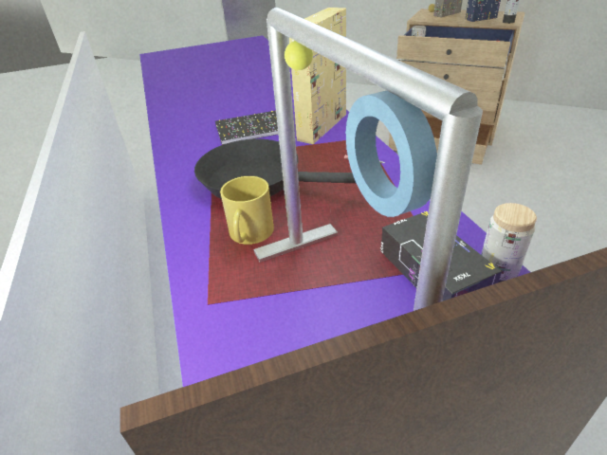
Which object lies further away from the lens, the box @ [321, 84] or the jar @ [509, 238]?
the box
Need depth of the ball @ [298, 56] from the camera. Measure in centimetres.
50.8 centimeters
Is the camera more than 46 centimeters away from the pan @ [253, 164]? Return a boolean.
true
